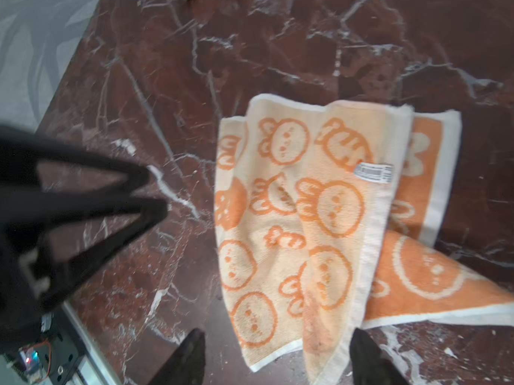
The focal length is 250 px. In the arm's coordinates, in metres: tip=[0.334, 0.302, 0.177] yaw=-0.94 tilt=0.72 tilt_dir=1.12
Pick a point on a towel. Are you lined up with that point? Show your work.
Towel: pixel (313, 223)
Going straight down, the gripper lands at: (330, 282)
Error right in the picture ~ -0.014 m
Error up in the picture ~ 0.047 m
Picture right, in the arm's axes = (cos(yaw), sin(yaw)) = (cos(-0.94), sin(-0.94)) = (0.590, -0.808)
Picture up, in the arm's axes = (-sin(yaw), cos(yaw)) = (0.808, 0.590)
Move = error right * picture right + error up * picture up = -0.014 * (0.590, -0.808) + 0.047 * (0.808, 0.590) = (0.030, 0.039) m
New position = tip + move = (0.334, 0.302) + (0.030, 0.039) = (0.364, 0.341) m
Length of the move = sqrt(0.030**2 + 0.039**2) = 0.049 m
Lined up (within 0.02 m)? 0.049 >= 0.02, so no
